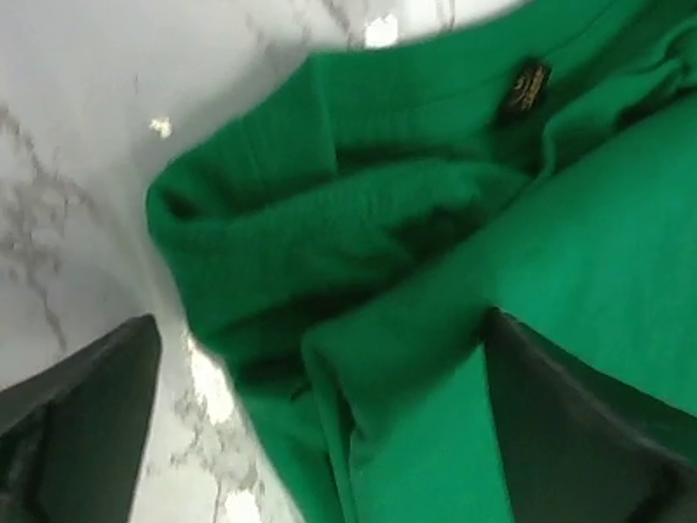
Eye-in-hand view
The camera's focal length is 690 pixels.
| lateral move to align with the green t-shirt at pixel (398, 197) | Right 1.8 cm. |
| jaw tips to the green t-shirt at pixel (398, 197) forward along the gripper's pointing direction | 2.6 cm. |
